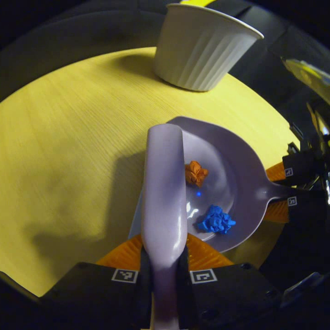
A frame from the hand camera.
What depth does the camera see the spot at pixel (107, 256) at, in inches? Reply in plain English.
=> From the viewpoint of this photo, the spot at pixel (107, 256) is 3.4 in away.
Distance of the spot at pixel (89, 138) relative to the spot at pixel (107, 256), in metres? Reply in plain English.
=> Taking depth into account, the spot at pixel (107, 256) and the spot at pixel (89, 138) are 0.187 m apart.
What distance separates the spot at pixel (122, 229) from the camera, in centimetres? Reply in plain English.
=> The camera sees the spot at pixel (122, 229) at a depth of 16.9 cm.
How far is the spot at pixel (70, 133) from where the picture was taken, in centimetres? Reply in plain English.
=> In this image, the depth of the spot at pixel (70, 133) is roughly 19.7 cm.
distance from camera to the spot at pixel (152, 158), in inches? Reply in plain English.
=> The distance between the lens and the spot at pixel (152, 158) is 5.1 in.
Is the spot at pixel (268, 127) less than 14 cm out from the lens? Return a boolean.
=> False
